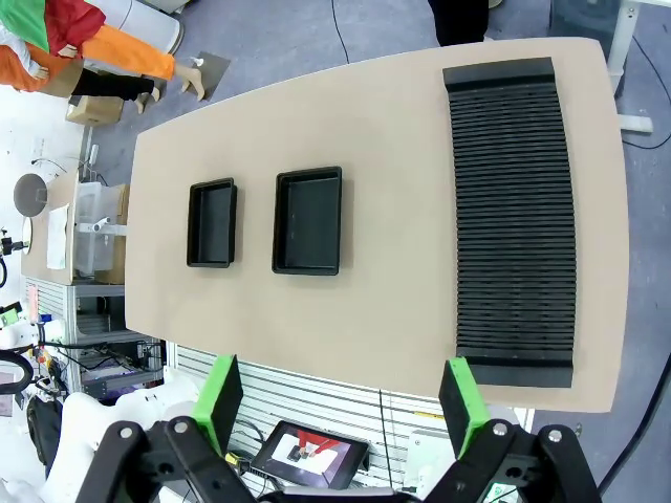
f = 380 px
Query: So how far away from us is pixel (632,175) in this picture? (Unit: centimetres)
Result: 106.0 cm.
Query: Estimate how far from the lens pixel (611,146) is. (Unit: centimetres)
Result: 43.5 cm.
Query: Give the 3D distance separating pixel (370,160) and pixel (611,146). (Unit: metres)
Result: 0.406 m.
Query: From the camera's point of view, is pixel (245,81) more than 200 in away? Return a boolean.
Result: False
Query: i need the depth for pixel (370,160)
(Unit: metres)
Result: 0.633 m.
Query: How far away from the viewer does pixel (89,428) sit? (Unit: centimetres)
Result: 69.9 cm.
